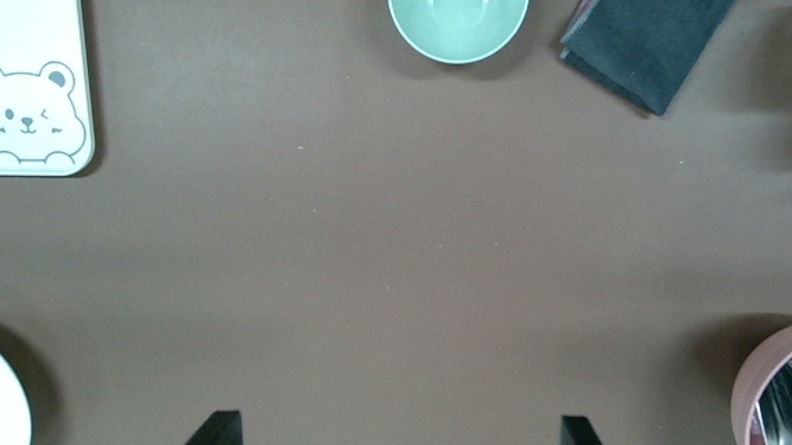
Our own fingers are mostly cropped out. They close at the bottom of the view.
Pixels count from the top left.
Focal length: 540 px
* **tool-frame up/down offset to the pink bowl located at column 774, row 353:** Down: 8.3 centimetres.
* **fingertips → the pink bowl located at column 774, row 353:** 43.5 centimetres.
